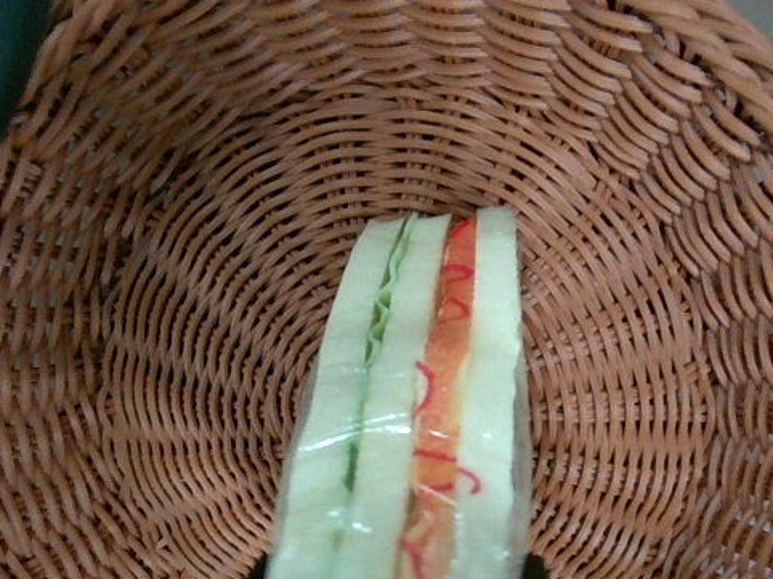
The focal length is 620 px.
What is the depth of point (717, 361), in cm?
19.8
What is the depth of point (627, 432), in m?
0.21
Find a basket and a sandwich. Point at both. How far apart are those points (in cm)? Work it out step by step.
Basket: pixel (704, 310), depth ≈ 19.6 cm
Sandwich: pixel (408, 472), depth ≈ 13.2 cm
Offset across the image ≈ 9.9 cm
Depth offset = 19.6 - 13.2 = 6.4 cm
Straight-line distance = √(offset across the image² + depth offset²) = √(9.9² + 6.4²) = 11.8 cm
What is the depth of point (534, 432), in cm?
20.9
